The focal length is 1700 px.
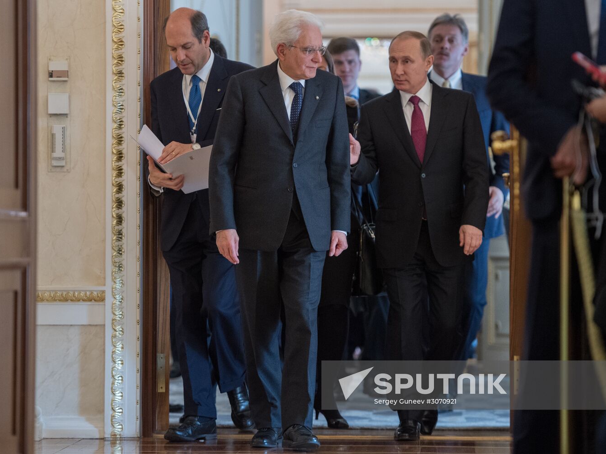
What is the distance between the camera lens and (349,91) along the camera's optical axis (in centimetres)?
1004

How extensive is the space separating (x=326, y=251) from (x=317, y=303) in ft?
0.79

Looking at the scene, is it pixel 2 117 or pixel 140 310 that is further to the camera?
pixel 140 310

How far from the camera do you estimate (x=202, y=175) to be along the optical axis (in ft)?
25.2

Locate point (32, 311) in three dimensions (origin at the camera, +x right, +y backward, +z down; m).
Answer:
(-0.85, -5.32, 0.26)

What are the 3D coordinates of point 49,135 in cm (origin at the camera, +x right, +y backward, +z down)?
(-121, -813, -44)

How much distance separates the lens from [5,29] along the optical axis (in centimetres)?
508

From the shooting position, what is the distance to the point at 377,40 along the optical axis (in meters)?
21.1

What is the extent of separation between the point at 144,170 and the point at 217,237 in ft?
4.21

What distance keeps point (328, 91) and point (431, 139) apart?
0.68 metres

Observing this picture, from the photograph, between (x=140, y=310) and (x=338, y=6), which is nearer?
(x=140, y=310)

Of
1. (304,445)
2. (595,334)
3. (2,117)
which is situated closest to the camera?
(595,334)

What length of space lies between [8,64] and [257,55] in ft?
44.3

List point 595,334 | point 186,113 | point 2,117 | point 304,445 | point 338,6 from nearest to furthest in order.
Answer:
point 595,334
point 2,117
point 304,445
point 186,113
point 338,6

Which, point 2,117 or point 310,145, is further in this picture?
point 310,145

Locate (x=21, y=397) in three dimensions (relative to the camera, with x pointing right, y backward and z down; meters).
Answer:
(-0.86, -5.23, 0.53)

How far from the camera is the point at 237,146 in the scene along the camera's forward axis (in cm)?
709

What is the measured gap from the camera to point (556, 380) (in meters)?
4.07

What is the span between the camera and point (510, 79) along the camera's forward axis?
13.5ft

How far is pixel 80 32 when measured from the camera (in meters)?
8.12

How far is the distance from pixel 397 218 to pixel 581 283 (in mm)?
3733

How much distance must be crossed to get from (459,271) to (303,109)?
116 centimetres

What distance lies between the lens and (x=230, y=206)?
6957 mm
